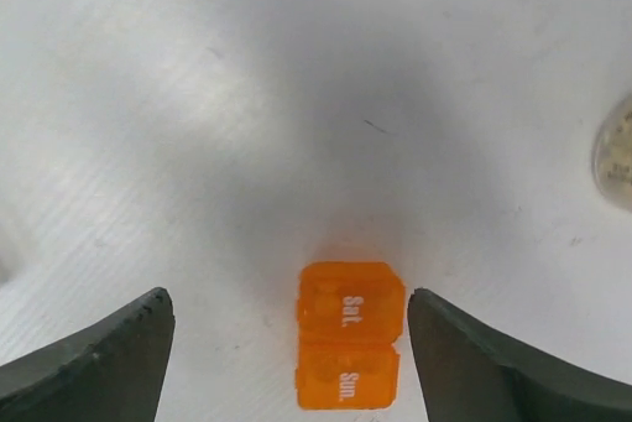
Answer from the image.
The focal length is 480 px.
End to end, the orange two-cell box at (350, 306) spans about 2.2 inches.
